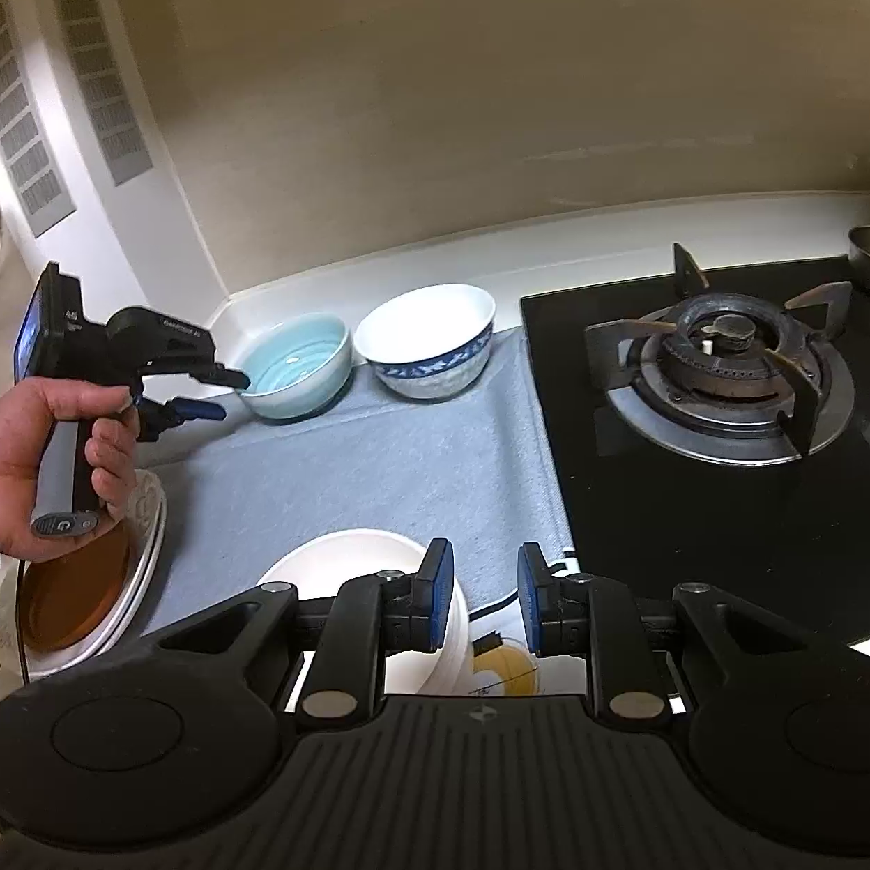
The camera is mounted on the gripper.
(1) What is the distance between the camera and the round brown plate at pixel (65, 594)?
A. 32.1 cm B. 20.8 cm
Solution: A
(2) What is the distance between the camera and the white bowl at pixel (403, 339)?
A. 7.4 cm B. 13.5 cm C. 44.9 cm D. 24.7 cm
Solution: C
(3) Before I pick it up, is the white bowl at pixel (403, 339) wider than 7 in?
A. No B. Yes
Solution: A
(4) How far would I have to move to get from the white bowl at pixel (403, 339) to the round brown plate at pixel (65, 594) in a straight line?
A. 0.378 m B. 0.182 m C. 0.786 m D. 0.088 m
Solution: A
